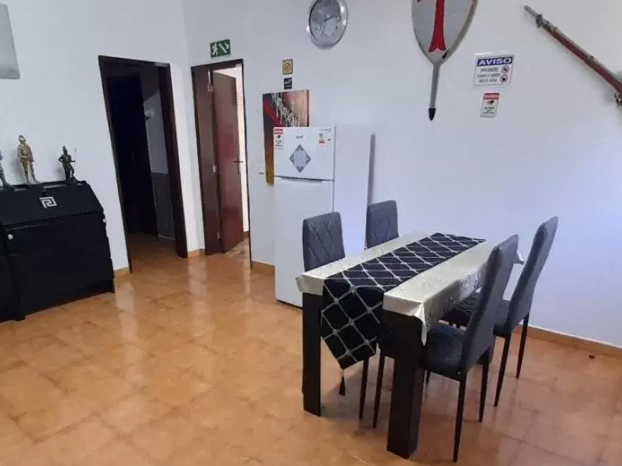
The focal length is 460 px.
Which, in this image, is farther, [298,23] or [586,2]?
[298,23]

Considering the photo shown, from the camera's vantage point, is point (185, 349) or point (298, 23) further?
point (298, 23)

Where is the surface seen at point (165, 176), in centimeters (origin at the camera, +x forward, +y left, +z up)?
(561, 181, 65)

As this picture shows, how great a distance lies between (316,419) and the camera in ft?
7.34

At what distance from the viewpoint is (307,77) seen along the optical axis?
4.06 meters

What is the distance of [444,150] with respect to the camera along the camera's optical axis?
3.41 meters

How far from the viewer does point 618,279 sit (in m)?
2.94

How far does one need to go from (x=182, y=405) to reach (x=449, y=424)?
1.39 metres

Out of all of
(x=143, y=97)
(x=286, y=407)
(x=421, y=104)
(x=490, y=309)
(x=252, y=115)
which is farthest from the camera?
(x=143, y=97)

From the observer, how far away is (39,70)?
3.85 metres

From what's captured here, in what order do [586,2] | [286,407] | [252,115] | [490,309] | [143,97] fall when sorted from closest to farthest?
[490,309]
[286,407]
[586,2]
[252,115]
[143,97]

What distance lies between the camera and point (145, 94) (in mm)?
5516

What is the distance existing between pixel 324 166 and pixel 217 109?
84.8 inches

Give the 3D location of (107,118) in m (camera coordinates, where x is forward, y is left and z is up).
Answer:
(4.37, 1.95, 1.05)

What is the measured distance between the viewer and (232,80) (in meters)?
5.33

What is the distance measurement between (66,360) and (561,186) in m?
3.36

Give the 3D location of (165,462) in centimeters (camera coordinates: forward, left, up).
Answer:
(189, 66, -105)

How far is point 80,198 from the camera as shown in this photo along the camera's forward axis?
3.83 meters

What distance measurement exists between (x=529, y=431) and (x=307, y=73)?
314cm

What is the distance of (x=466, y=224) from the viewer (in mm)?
3403

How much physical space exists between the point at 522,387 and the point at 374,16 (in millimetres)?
2727

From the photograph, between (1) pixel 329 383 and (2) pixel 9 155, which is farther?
(2) pixel 9 155

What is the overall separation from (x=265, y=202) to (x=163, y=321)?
1.73 meters
